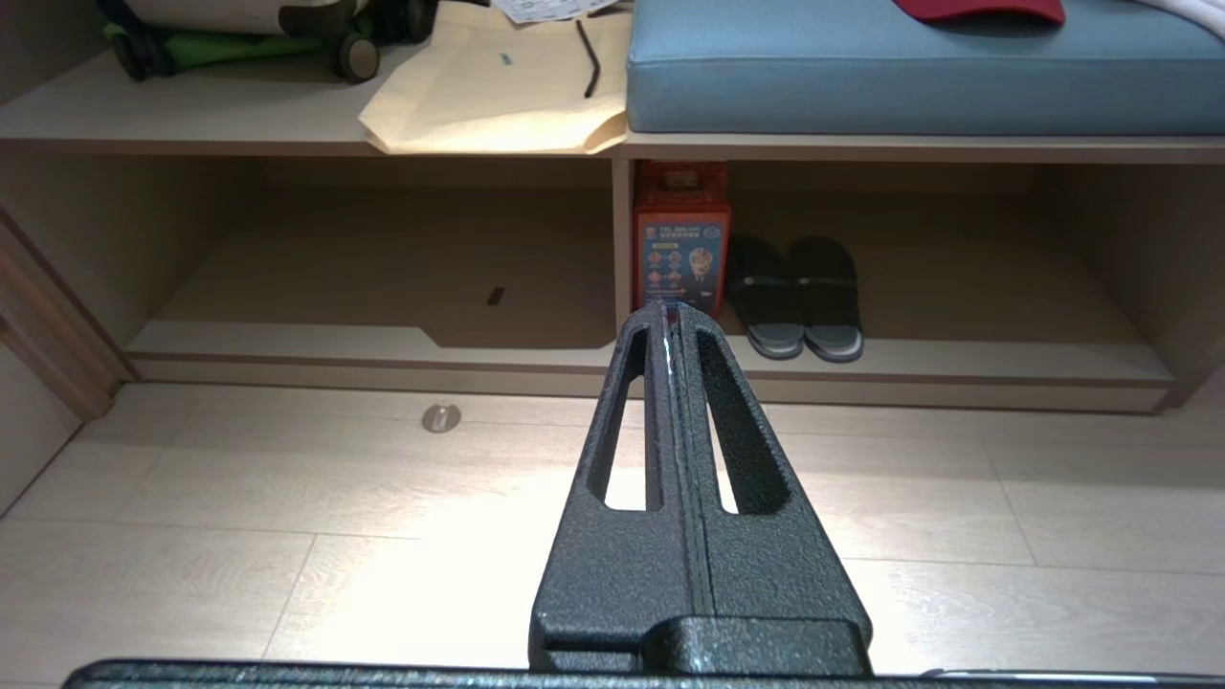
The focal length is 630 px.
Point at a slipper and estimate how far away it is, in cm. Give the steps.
Position in the image: (759, 285)
Endpoints: (733, 306), (792, 287)
Span in the image = sqrt((792 - 733)^2 + (306 - 287)^2) = 62 px
True span ≈ 10.1 cm
Distance from the camera = focal length * true span / span in the image = 630 * 10.1 / 62 = 102.6 cm
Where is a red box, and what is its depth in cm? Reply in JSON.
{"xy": [682, 211], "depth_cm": 87.3}
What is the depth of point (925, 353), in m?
0.941
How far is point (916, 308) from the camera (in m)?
1.008
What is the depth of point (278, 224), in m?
1.201
